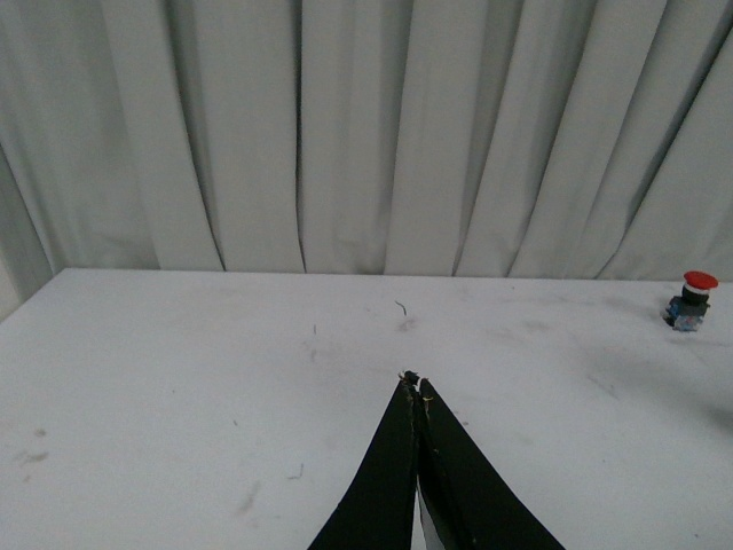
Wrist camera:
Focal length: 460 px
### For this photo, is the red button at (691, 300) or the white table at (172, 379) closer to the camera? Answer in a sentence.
Between the red button at (691, 300) and the white table at (172, 379), the one more in the foreground is the white table.

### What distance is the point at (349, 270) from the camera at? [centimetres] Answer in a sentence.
Relative to the camera, the point at (349, 270) sits at a depth of 70 cm.

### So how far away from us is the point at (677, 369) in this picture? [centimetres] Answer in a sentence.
The point at (677, 369) appears at a camera distance of 54 cm.

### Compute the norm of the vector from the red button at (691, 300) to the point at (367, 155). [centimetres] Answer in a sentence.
distance from the red button at (691, 300) to the point at (367, 155) is roughly 46 cm

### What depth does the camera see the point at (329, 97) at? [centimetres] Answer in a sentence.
The distance from the camera to the point at (329, 97) is 54 cm.

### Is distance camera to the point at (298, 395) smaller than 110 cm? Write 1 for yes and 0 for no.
1

